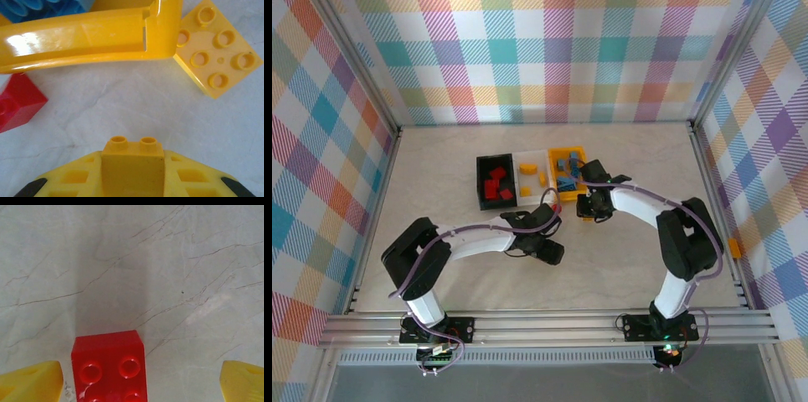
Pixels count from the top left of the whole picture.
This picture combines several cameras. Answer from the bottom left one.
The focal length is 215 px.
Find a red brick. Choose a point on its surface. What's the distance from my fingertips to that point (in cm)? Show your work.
Where the fingertips would meet: at (141, 372), depth ≈ 9.3 cm
Red brick: at (109, 375), depth ≈ 8.9 cm
Ahead = object depth − fingertip depth = 8.9 − 9.3 = -0.4 cm
Right of the fingertips ≈ -1.4 cm
Down from the fingertips ≈ 0.0 cm
Total distance = √(ahead² + right² + down²) = √((-0.4)² + (-1.4)² + 0.0²) = 1.5 cm
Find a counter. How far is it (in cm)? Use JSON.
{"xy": [186, 242], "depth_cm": 11.1}
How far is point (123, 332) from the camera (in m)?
0.109
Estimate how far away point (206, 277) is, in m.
0.116
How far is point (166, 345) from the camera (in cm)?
11.7
